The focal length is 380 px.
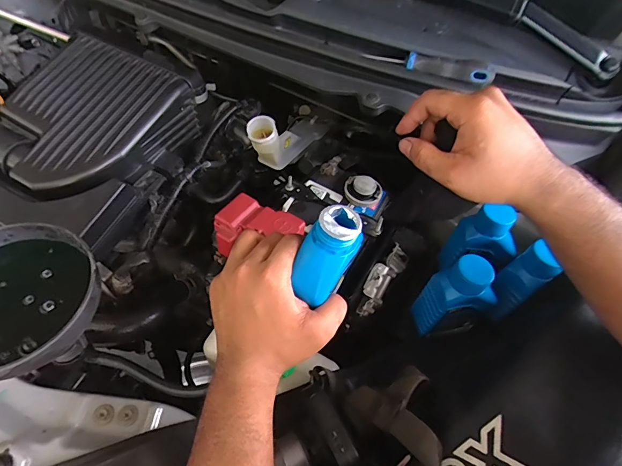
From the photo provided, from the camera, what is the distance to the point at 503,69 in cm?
44.8

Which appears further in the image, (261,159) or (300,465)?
(261,159)

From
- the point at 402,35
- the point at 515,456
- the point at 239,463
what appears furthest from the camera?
the point at 402,35

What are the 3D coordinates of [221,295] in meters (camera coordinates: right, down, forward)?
(-0.076, 0.053, 0.320)

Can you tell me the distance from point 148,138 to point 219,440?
1.399 ft

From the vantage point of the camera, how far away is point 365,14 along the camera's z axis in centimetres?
46.1

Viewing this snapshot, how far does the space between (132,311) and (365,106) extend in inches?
20.53

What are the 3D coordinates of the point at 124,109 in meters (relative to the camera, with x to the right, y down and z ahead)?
(-0.269, -0.179, 0.544)

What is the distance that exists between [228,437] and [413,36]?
45.6cm

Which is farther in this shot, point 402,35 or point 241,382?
point 402,35

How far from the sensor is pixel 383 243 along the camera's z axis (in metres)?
0.53

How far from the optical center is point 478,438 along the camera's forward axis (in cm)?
31.7

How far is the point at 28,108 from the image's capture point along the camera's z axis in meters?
0.55

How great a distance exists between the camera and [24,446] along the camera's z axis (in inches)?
13.66

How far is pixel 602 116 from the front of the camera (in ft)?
1.45

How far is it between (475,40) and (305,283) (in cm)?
37.5

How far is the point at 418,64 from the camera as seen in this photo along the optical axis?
0.43m

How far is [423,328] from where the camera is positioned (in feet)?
1.51

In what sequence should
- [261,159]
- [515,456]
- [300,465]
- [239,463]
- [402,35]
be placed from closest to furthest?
[239,463] < [515,456] < [300,465] < [402,35] < [261,159]

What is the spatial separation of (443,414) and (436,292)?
134mm

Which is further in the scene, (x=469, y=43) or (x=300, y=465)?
(x=469, y=43)

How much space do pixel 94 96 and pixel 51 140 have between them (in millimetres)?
88

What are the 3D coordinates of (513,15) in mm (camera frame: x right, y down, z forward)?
(236, -253, 438)
